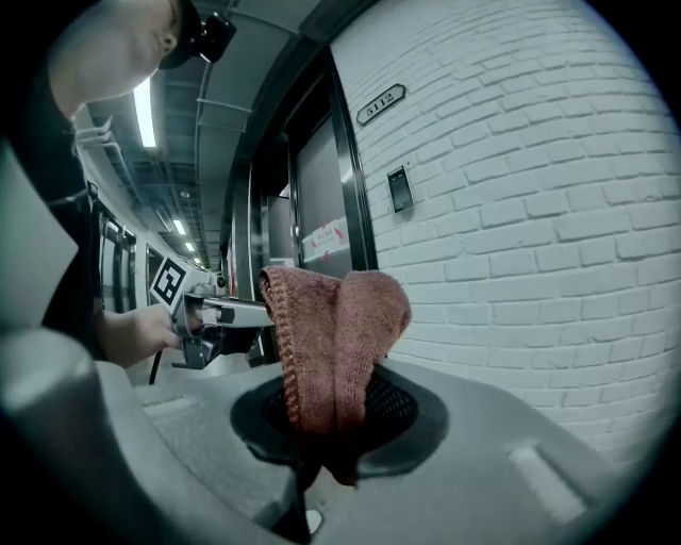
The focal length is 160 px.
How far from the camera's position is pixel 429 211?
44.3 centimetres

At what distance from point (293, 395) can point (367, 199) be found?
0.660 m

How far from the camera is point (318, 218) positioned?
47.63 inches

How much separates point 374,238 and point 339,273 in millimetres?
497

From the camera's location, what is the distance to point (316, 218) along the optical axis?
4.056ft

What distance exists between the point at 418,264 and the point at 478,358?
1.106 feet

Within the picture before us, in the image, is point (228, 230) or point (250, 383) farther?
point (228, 230)

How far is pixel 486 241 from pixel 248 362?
2.874 m

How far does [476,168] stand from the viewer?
12.68 inches

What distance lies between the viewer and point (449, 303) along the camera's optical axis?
415 mm

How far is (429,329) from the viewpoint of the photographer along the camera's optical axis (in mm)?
461

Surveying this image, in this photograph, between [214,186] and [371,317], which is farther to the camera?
[214,186]

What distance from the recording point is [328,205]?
1112mm

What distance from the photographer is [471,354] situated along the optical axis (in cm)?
35.8

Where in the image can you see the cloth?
(335, 342)

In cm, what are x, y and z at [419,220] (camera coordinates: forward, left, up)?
(46.9, -25.0, 15.9)

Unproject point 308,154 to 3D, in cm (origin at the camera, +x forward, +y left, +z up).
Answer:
(129.9, 30.9, 108.7)

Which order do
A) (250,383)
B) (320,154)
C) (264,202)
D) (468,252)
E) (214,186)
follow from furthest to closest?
(214,186), (264,202), (320,154), (468,252), (250,383)
